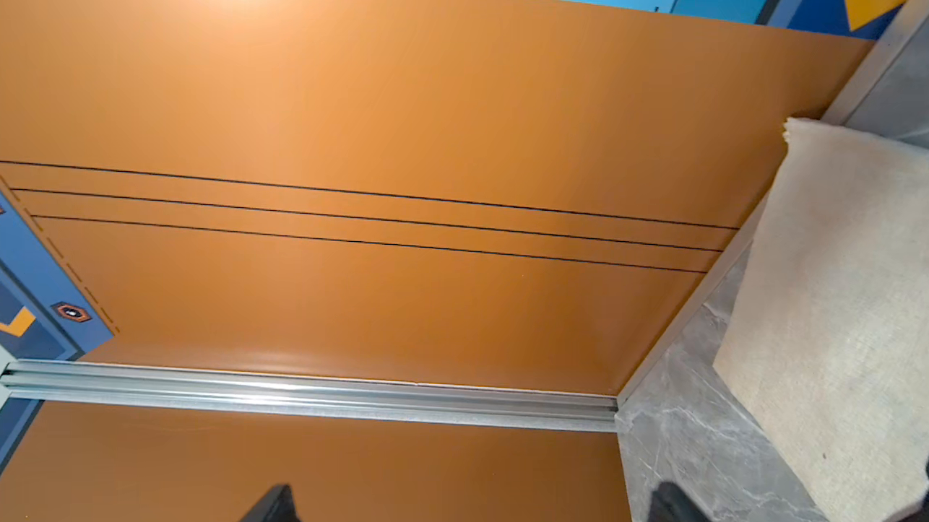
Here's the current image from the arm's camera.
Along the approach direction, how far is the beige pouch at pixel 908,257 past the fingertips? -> about 21 cm
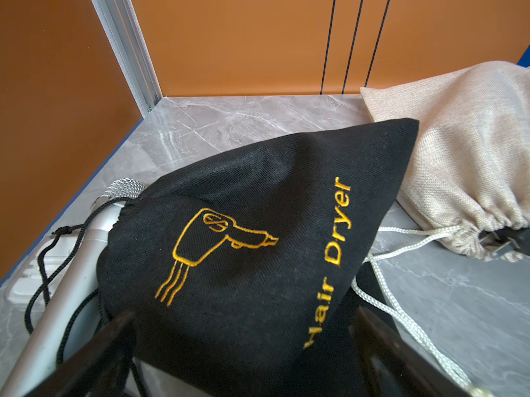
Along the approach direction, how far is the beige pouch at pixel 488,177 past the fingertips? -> about 8 cm
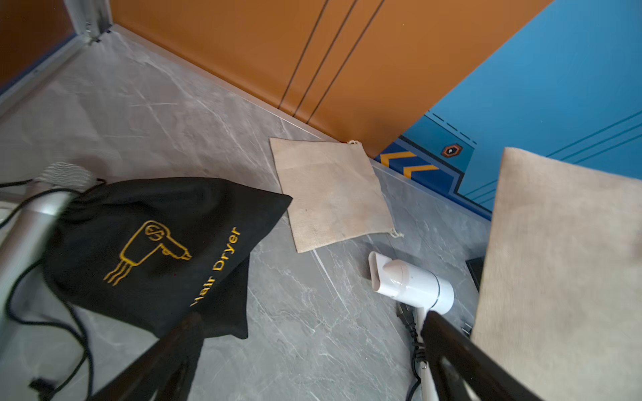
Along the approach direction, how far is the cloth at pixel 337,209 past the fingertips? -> about 32 cm
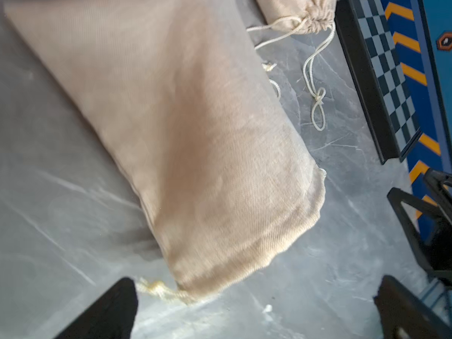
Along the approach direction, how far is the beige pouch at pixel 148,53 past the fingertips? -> about 15 cm
